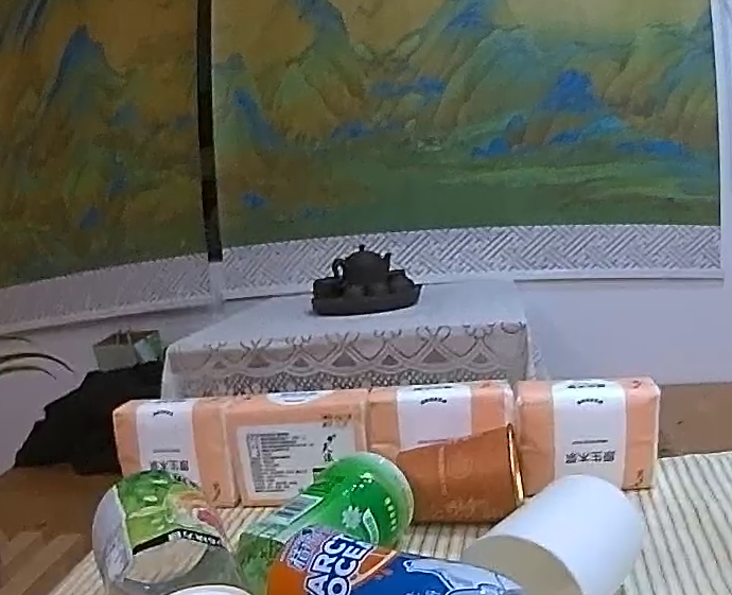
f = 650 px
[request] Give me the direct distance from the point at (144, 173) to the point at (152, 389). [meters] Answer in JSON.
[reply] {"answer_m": 0.80}
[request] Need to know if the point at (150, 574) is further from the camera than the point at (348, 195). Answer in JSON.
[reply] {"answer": false}
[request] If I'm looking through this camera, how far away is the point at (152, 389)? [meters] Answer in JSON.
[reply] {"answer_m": 1.45}
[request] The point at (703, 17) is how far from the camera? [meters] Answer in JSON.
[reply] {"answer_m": 1.61}
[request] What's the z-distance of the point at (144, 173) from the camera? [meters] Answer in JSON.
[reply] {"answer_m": 1.94}
